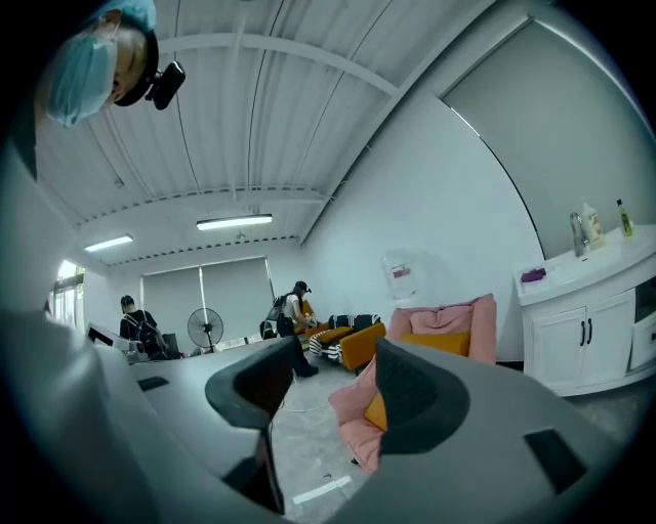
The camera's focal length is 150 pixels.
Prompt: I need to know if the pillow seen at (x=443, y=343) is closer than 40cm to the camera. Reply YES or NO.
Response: NO.

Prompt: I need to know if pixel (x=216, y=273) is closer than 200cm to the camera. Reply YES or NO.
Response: NO.

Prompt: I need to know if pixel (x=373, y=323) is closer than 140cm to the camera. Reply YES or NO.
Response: NO.

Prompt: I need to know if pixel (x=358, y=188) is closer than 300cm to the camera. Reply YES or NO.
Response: YES.

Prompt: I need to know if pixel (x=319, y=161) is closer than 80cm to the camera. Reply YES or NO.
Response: NO.

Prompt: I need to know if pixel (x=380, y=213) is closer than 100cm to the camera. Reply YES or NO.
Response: NO.

